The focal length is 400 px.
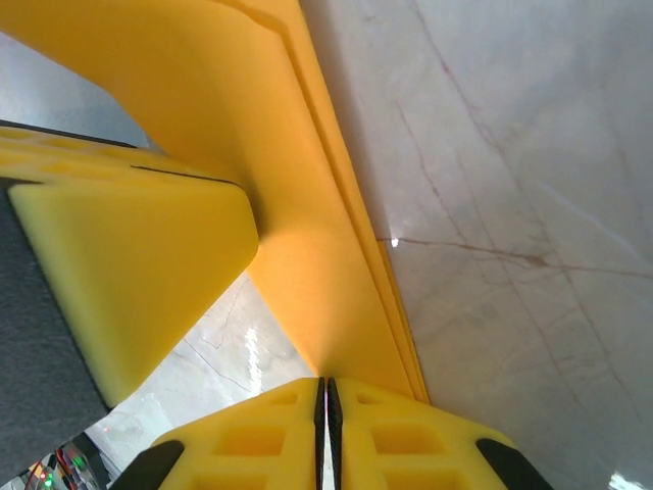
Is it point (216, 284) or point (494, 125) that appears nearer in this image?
point (494, 125)

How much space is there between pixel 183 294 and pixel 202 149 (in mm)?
32

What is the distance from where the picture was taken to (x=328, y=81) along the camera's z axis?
0.206ft

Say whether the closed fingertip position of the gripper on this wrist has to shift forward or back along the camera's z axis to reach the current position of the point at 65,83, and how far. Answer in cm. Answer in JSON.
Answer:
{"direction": "forward", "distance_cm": 2.2}

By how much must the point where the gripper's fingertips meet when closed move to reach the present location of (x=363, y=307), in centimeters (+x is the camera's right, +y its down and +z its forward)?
(0.6, -2.4, -1.8)

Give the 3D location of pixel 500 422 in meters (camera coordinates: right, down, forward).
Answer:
(0.031, 0.031, 0.069)

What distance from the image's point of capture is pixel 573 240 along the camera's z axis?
0.051 meters

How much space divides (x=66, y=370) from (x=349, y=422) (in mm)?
44

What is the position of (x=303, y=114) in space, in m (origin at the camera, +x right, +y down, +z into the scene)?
(-0.003, -0.021, 0.064)

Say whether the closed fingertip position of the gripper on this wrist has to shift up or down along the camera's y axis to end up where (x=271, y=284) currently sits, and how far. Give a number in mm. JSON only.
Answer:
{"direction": "up", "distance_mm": 27}

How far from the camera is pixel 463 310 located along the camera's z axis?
0.212ft

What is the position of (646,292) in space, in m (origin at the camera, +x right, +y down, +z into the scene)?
(0.039, 0.006, 0.048)

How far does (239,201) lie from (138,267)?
0.076 feet

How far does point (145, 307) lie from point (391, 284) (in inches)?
1.59

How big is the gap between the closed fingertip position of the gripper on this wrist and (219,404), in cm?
6.3

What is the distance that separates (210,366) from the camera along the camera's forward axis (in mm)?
132

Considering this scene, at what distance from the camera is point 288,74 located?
0.062 m

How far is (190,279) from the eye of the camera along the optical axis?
0.068m

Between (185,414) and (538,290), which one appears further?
(185,414)

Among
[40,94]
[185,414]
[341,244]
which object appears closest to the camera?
[341,244]

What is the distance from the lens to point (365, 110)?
2.40 inches

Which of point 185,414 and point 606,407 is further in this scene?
point 185,414

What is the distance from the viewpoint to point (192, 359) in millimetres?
139

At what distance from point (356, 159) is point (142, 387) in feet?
0.565

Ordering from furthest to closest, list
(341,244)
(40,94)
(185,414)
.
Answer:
(185,414) → (40,94) → (341,244)

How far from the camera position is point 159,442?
0.063 metres

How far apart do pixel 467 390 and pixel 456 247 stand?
28mm
